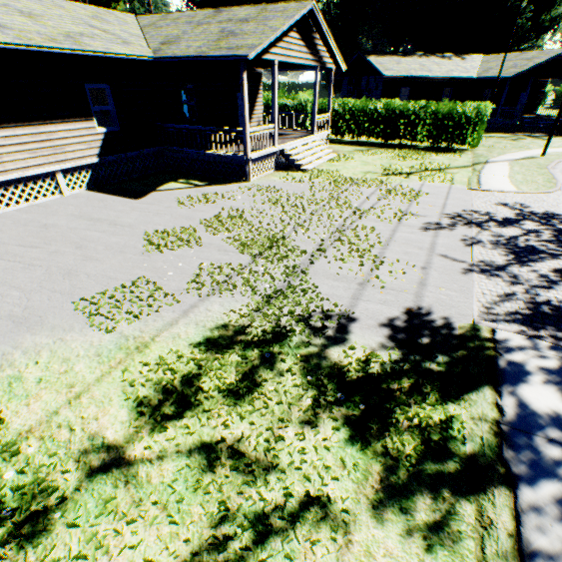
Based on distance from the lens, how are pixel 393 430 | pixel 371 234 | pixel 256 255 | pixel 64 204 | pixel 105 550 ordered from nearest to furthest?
1. pixel 105 550
2. pixel 393 430
3. pixel 256 255
4. pixel 371 234
5. pixel 64 204

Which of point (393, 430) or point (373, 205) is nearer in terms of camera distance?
point (393, 430)

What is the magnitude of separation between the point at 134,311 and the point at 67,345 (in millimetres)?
1122

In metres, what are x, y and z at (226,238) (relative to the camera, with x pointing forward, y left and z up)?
(8.94, 1.51, 1.18)

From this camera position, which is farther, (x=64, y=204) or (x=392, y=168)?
(x=392, y=168)

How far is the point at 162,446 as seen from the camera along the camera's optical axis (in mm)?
3771

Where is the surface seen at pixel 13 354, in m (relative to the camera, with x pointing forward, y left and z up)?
(5.11, 4.20, -1.17)

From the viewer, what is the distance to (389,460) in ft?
11.8

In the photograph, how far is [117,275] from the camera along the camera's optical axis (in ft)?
23.8

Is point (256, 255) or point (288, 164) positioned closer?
point (256, 255)

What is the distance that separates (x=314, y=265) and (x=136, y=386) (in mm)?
4632

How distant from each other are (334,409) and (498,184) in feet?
46.9

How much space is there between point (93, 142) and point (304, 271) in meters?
10.9

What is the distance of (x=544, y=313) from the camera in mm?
5847

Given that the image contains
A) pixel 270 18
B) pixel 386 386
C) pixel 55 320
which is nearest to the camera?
pixel 386 386

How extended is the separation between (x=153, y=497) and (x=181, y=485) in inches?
11.1

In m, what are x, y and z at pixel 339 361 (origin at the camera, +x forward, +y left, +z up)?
(4.91, -0.92, -1.26)

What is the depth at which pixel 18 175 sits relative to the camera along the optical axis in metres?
10.8

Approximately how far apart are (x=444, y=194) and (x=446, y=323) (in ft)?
29.6

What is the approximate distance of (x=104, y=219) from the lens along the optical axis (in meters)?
10.3

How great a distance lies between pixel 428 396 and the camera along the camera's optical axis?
4311 millimetres

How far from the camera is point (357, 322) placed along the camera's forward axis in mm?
5754

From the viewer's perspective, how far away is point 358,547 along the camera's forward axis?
2890 mm
